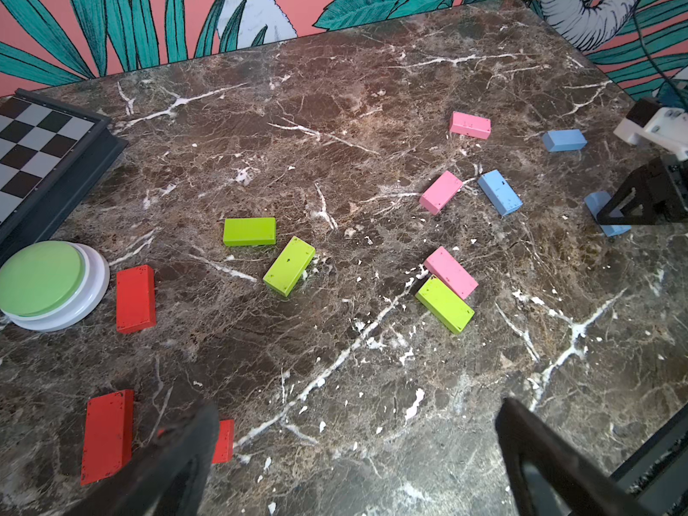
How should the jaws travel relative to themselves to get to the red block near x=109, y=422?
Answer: 21.3 cm to the left; 14.9 cm down; 9.7 cm forward
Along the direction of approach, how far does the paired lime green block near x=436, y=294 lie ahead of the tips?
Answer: 20.8 cm
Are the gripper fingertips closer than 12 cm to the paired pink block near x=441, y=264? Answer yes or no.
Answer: No
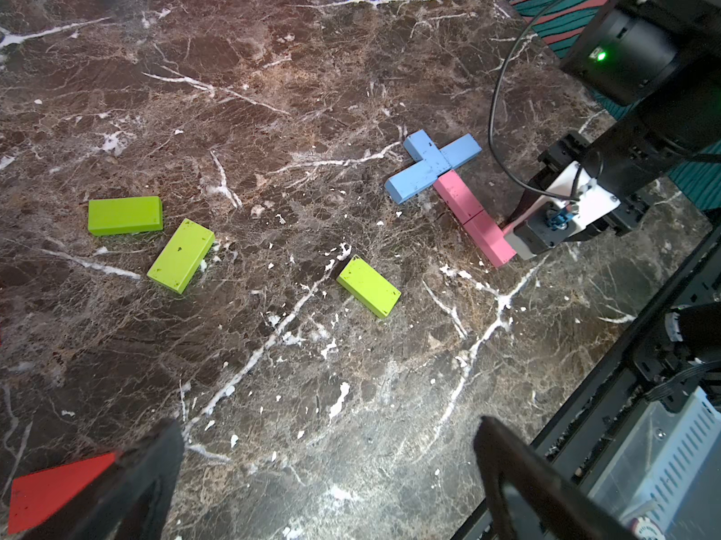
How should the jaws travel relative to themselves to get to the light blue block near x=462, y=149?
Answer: 17.8 cm to the right; 3.3 cm up; 35.5 cm forward
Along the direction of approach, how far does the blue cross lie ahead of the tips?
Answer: 32.9 cm
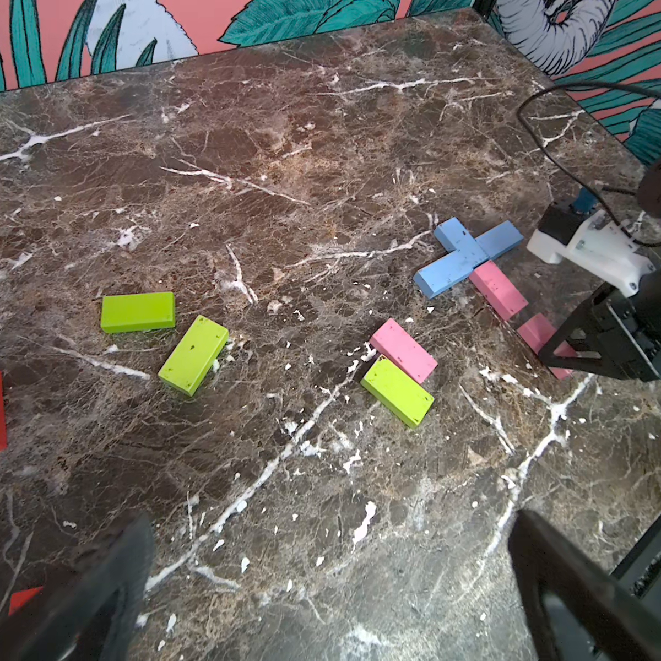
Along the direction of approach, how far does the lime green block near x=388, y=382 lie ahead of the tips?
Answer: 21.0 cm
